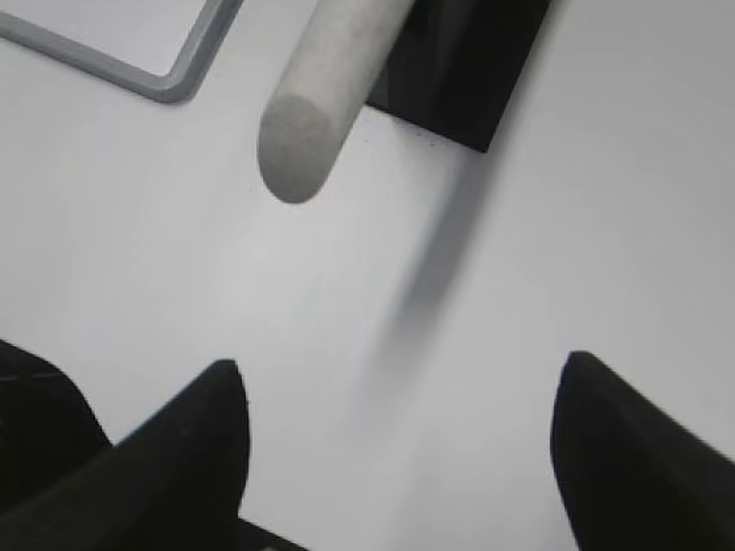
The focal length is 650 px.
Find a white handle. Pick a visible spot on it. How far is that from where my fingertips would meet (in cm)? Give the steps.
Where the fingertips would meet: pixel (403, 410), depth ≈ 12.1 cm
White handle: pixel (344, 48), depth ≈ 14.1 cm
Ahead = object depth - fingertip depth = 14.1 - 12.1 = 2.0 cm
Right of the fingertips ≈ -1.3 cm
Down from the fingertips ≈ -7.4 cm
Straight-line distance = sqrt(ahead^2 + right^2 + down^2) = sqrt(2.0^2 + (-1.3)^2 + (-7.4)^2) = 7.8 cm
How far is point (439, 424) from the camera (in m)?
0.272
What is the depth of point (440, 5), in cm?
21.2
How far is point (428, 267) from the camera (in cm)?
28.5
